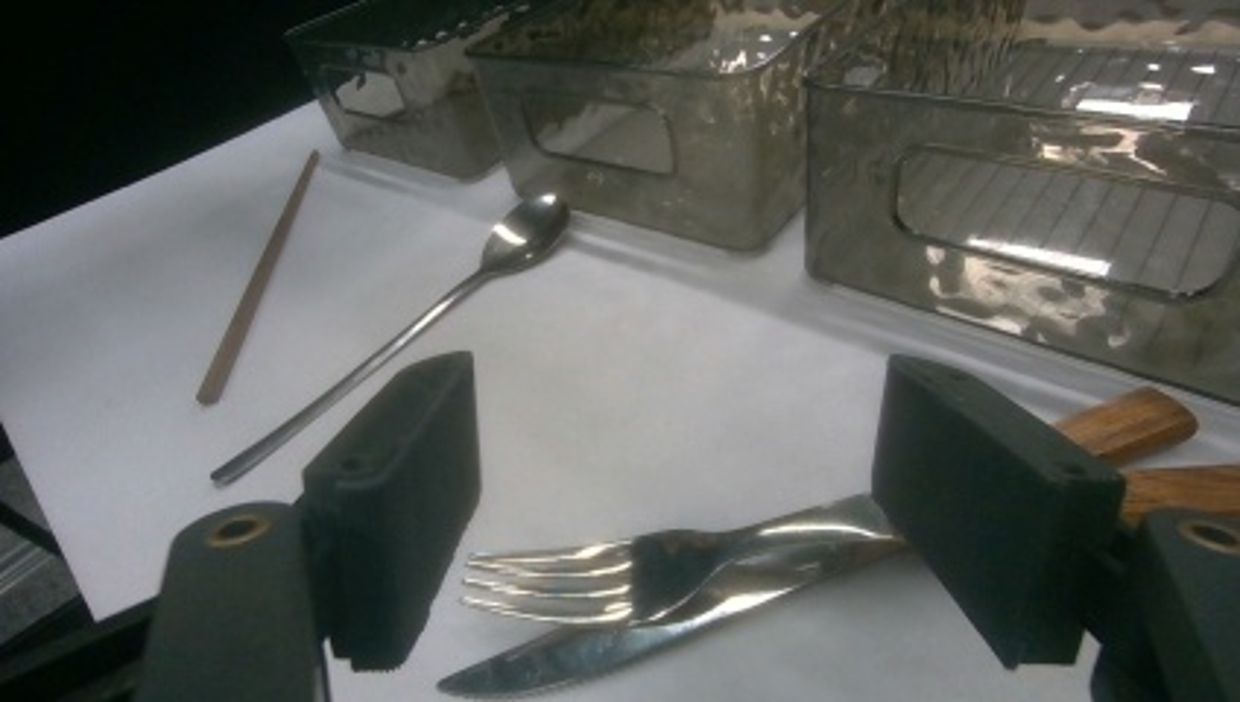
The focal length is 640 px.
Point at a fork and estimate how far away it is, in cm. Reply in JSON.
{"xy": [618, 580], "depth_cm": 16.8}
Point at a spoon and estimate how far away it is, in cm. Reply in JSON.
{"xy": [527, 232], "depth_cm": 29.2}
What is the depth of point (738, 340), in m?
0.230
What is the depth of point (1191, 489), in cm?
14.7
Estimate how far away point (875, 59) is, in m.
0.241
